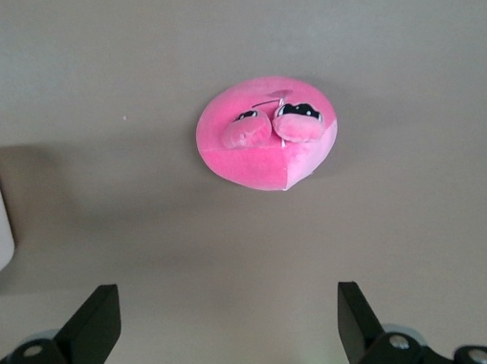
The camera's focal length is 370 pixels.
Where do I need to move, side to side and up and down, to be pointing at the toy at (267, 130)? [cm] Answer: right by 2.7 centimeters and up by 5.9 centimeters
Does the TCP fall short of the toy at (267, 130) after 44 centimeters along its heading? (yes/no) Answer: no
